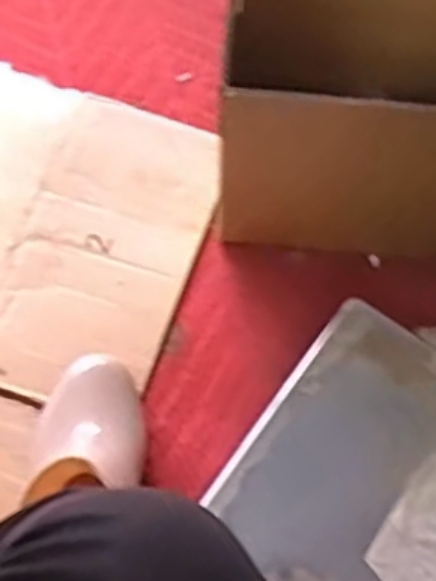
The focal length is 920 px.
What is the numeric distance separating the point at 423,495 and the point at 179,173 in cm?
39.2

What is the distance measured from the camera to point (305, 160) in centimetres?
70.6

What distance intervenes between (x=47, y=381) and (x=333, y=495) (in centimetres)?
28.1

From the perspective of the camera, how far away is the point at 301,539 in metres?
0.65

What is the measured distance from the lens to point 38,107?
35.68 inches

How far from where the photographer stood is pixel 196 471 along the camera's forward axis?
0.77 m

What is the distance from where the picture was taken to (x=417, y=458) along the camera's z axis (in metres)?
0.67

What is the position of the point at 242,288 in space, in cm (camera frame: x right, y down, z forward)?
(2.3, -0.2, 83.6)

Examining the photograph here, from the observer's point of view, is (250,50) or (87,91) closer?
(250,50)

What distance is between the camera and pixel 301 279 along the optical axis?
838 millimetres

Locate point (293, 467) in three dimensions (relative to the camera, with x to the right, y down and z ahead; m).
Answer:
(0.055, 0.128, 0.666)

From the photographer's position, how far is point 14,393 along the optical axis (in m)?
0.79

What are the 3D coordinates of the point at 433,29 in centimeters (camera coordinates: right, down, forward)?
(18.1, -21.9, 76.7)

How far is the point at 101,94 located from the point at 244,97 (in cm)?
31.9

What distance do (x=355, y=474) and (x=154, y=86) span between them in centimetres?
47.0

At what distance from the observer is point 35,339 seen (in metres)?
0.81

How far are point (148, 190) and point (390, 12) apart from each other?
27.8 cm

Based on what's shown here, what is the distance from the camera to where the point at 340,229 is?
793mm

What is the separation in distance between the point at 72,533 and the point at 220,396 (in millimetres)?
460
